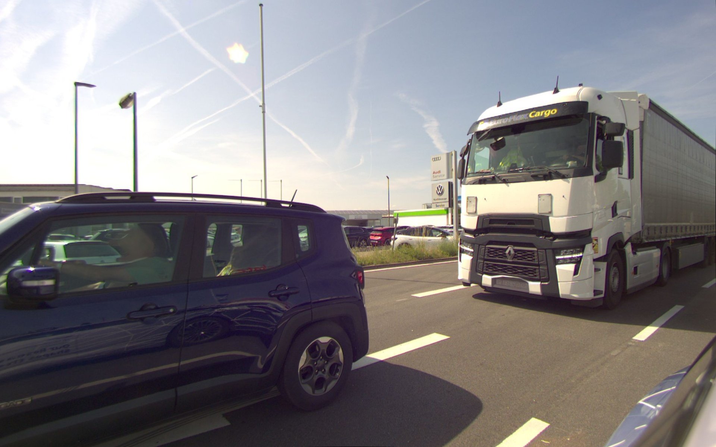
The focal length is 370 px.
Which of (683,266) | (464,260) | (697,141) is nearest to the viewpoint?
(464,260)

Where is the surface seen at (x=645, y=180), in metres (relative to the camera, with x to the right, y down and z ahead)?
(5.85, -0.75, 7.40)

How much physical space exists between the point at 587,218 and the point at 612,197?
3.05 ft

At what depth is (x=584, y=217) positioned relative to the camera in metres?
5.76

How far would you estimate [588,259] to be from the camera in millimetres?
5687

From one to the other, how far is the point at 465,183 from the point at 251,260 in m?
4.89

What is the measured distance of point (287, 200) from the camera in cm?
311

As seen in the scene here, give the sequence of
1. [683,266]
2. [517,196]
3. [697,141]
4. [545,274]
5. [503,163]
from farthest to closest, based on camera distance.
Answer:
[697,141]
[683,266]
[503,163]
[517,196]
[545,274]

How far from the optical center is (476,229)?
23.3ft

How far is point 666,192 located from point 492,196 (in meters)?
4.85

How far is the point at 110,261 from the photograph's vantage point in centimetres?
237

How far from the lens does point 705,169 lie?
11.2 meters

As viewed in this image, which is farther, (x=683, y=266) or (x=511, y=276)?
(x=683, y=266)

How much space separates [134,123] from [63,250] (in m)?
7.08

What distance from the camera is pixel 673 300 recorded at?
22.9ft

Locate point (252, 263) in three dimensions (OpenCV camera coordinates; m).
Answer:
(-1.04, 0.44, 3.82)

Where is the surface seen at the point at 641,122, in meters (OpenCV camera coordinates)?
(5.60, -1.81, 7.18)

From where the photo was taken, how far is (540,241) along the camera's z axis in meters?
6.15

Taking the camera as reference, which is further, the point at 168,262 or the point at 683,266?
the point at 683,266

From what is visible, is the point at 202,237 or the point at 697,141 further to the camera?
the point at 697,141

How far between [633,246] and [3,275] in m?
10.2

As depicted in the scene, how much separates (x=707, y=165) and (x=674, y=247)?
12.1 ft

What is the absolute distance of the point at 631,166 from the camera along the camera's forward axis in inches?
273
